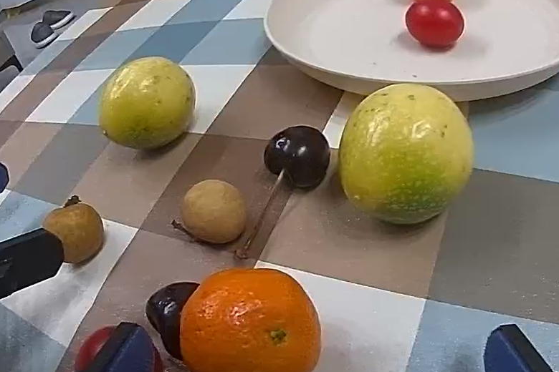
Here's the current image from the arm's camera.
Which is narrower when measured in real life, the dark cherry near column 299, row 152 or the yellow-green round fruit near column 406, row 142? The dark cherry.
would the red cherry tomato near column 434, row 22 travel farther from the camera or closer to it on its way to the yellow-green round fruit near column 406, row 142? Closer.
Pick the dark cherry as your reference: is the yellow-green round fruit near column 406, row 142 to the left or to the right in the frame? Right.
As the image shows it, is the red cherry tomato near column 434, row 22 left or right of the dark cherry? Right.
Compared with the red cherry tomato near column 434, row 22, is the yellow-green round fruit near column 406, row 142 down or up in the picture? Down.
